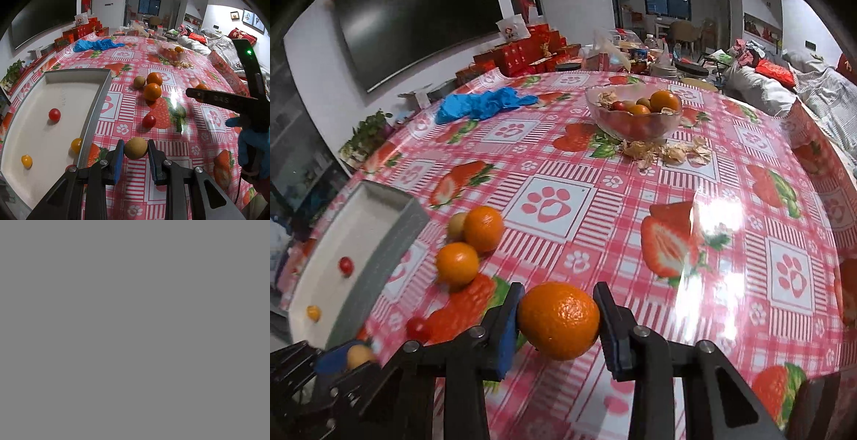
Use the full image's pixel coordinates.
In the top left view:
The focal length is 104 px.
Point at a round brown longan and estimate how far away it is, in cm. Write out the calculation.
Position in the image: (135, 148)
Edges: (135, 136), (135, 159)
Size in the image = 159 - 136 = 23 px
Actual size ≈ 2.5 cm
Depth = focal length × actual size / size in the image = 104 × 2.5 / 23 = 11.3 cm
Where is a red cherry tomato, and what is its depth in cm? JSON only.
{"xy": [149, 121], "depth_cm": 15.7}
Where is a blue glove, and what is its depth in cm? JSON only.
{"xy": [96, 45], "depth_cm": 35.6}
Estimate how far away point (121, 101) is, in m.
0.197
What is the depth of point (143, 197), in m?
0.108
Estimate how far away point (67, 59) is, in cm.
29.1
